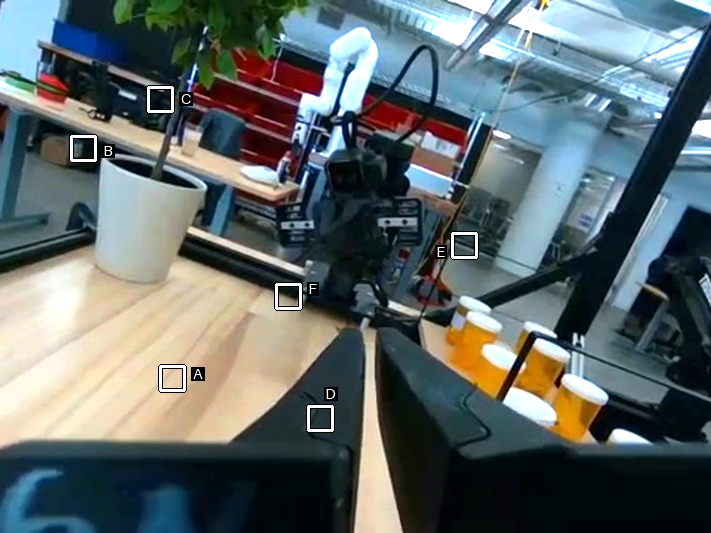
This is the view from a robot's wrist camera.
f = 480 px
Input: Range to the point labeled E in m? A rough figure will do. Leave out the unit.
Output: 5.5
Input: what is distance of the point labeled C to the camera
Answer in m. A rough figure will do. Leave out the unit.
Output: 2.7
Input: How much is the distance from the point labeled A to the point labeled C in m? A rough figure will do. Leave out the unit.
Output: 2.6
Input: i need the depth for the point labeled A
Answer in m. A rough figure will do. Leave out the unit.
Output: 0.4
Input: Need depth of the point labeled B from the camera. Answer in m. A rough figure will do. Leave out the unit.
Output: 4.5
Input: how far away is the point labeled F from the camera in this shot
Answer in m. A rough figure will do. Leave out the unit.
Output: 0.8
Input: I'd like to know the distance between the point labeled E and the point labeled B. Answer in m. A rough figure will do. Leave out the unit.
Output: 4.1
